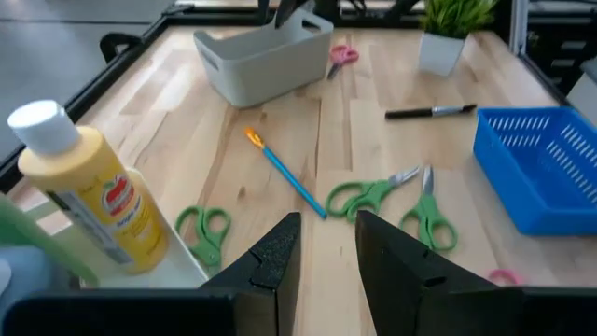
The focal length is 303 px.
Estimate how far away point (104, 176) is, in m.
0.202
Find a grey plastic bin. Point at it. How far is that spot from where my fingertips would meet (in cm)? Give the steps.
Where the fingertips would meet: pixel (328, 223), depth ≈ 11.0 cm
Grey plastic bin: pixel (266, 61), depth ≈ 41.9 cm
Forward = object depth - fingertip depth = 41.9 - 11.0 = 30.9 cm
Right of the fingertips ≈ -5.8 cm
Down from the fingertips ≈ -17.1 cm
Total distance = √(forward² + right² + down²) = √(30.9² + (-5.8)² + (-17.1)²) = 35.8 cm
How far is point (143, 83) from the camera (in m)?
0.517
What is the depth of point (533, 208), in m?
0.276
